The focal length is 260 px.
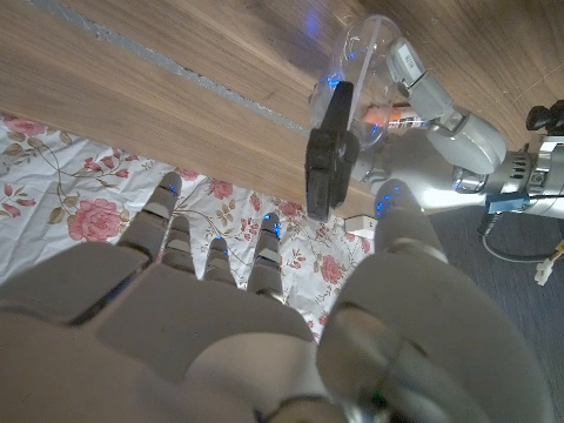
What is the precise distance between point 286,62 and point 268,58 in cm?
2.2

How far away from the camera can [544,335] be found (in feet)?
4.98

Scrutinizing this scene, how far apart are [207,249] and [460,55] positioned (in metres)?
0.49

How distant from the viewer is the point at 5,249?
1.193 feet

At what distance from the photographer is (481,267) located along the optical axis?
172.7cm

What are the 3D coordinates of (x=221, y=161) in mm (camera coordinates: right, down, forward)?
(-130, -97, 549)

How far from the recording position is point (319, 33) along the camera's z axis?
293 mm

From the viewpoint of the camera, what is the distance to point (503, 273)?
166.6 centimetres

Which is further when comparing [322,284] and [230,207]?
[322,284]

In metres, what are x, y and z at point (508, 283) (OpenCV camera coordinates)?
(1.301, 0.392, 1.643)

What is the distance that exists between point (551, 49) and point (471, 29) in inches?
4.14

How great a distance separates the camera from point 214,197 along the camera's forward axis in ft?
2.01

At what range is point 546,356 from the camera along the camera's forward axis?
149.4 cm

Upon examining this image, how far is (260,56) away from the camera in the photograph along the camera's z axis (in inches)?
12.43

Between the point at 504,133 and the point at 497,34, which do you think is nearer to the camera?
the point at 497,34

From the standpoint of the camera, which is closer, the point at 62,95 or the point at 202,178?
the point at 62,95

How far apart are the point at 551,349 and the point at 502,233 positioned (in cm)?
59.1
